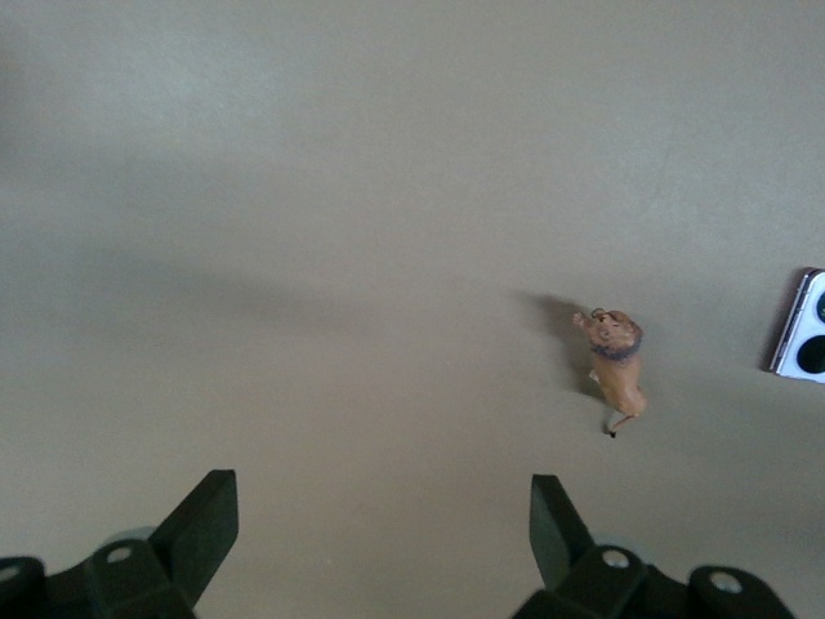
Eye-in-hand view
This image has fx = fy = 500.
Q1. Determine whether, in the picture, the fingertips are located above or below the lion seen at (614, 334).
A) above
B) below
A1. B)

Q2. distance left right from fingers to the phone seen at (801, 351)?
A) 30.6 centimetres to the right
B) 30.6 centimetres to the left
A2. A)

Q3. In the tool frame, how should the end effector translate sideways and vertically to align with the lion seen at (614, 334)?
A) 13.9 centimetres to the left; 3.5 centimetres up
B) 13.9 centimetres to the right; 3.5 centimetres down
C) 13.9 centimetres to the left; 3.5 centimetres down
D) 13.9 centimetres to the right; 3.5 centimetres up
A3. D)

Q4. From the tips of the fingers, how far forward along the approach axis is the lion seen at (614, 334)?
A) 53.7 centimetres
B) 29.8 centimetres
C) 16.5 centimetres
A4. C)

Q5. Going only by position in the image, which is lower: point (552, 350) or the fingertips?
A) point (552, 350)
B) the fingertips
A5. B)

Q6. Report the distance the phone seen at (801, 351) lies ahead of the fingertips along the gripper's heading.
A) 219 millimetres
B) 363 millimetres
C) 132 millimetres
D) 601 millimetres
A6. A)

